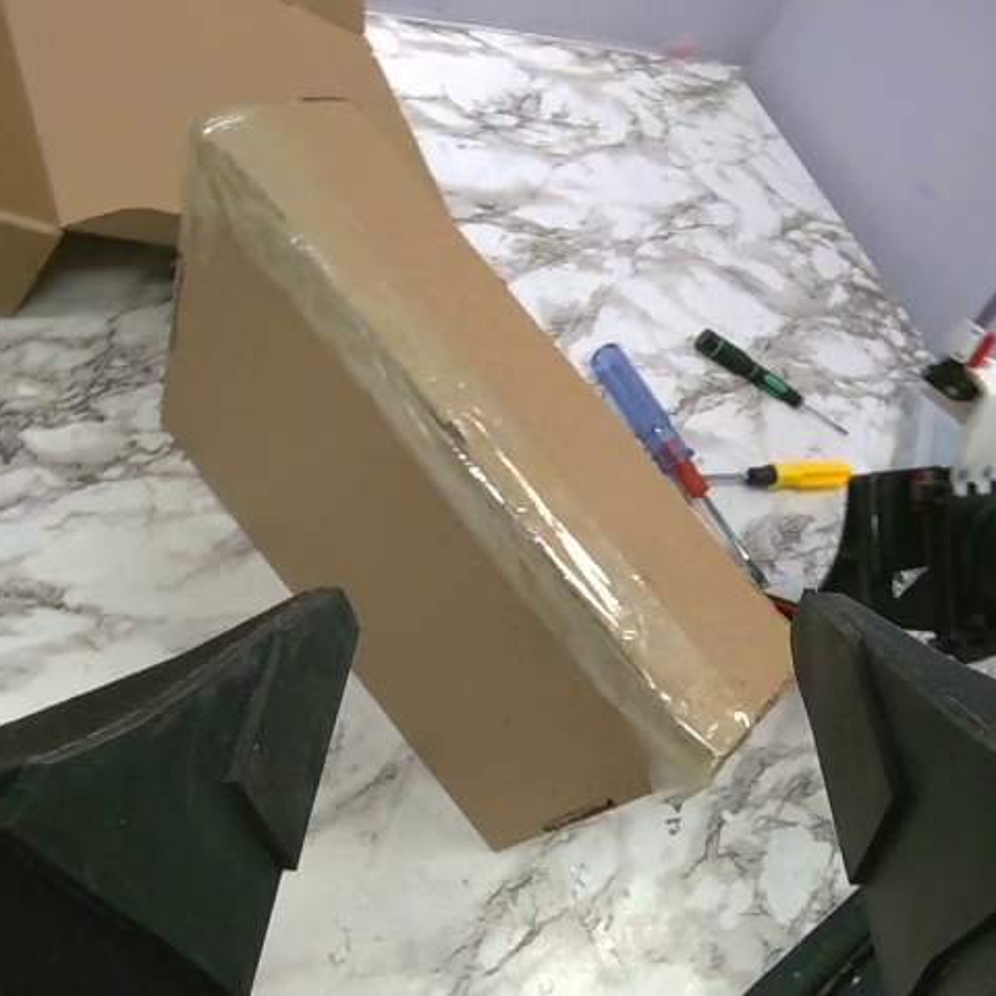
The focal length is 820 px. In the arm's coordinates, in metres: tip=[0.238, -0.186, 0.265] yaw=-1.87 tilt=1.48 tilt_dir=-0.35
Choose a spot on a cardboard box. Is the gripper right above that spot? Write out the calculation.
Cardboard box: at (69, 98)
Going straight down, the gripper lands at: (305, 858)
Offset right in the image ≈ -0.187 m
Offset up in the image ≈ 0.318 m
Image right, in the arm's axes = (cos(yaw), sin(yaw)) = (cos(-1.87), sin(-1.87)) = (-0.295, -0.956)
Image up, in the arm's axes = (-sin(yaw), cos(yaw)) = (0.956, -0.295)
Move = offset right × image right + offset up × image up = -0.187 × (-0.295, -0.956) + 0.318 × (0.956, -0.295) = (0.359, 0.085) m
New position = tip + move = (0.238, -0.186) + (0.359, 0.085) = (0.597, -0.101) m
Distance to move = √(0.359² + 0.085²) = 0.369 m
Lined up (within 0.02 m)? 0.369 ≥ 0.02, so no
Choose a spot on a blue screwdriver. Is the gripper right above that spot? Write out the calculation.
Blue screwdriver: at (627, 389)
Going straight down, the gripper lands at: (305, 858)
Offset right in the image ≈ 0.146 m
Offset up in the image ≈ 0.301 m
Image right, in the arm's axes = (cos(yaw), sin(yaw)) = (cos(-1.87), sin(-1.87)) = (-0.295, -0.956)
Image up, in the arm's axes = (-sin(yaw), cos(yaw)) = (0.956, -0.295)
Move = offset right × image right + offset up × image up = 0.146 × (-0.295, -0.956) + 0.301 × (0.956, -0.295) = (0.245, -0.228) m
New position = tip + move = (0.238, -0.186) + (0.245, -0.228) = (0.483, -0.414) m
Distance to move = √(0.245² + (-0.228)²) = 0.335 m
Lined up (within 0.02 m)? 0.335 ≥ 0.02, so no
